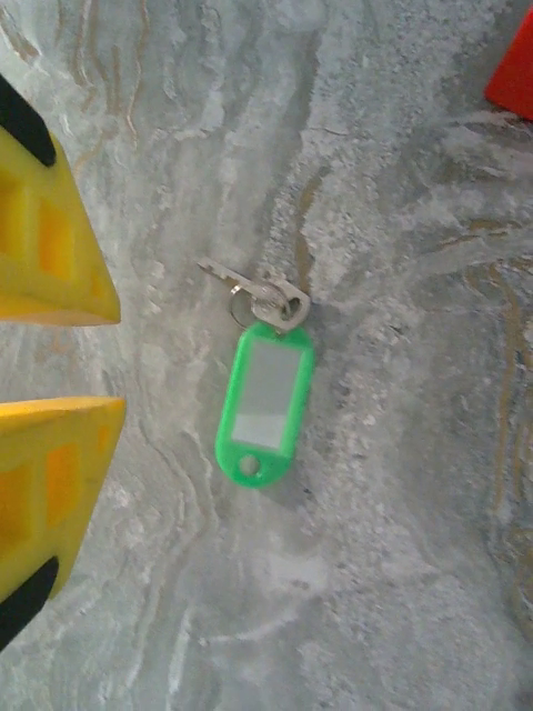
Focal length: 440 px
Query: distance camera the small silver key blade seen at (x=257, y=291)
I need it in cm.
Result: 12.8
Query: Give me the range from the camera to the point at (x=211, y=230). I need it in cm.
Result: 13.0
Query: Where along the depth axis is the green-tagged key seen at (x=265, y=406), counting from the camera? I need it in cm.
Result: 12.5
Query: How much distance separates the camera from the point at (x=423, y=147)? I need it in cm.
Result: 12.2
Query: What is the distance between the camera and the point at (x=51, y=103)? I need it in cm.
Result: 13.9
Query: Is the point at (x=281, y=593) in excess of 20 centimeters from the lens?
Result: No.
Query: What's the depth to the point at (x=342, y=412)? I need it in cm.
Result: 12.3
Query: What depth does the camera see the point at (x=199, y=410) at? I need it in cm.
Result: 12.9
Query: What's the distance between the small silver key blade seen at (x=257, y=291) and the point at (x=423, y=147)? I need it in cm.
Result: 6.2
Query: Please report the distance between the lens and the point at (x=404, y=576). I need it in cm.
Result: 11.9
